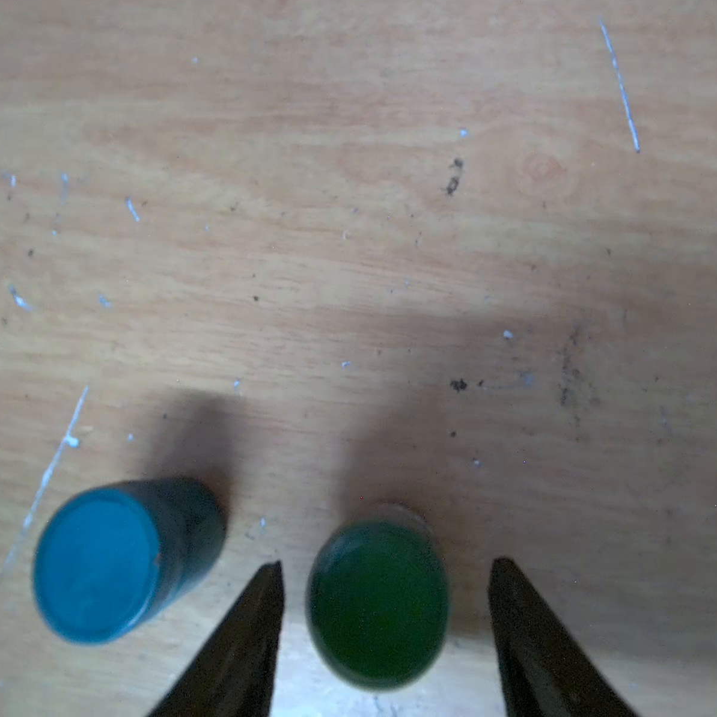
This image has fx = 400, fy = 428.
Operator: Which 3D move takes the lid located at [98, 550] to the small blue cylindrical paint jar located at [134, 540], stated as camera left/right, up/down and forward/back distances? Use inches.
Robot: Right: 0.3in, up: 0.1in and back: 0.0in
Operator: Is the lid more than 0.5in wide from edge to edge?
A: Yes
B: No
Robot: A
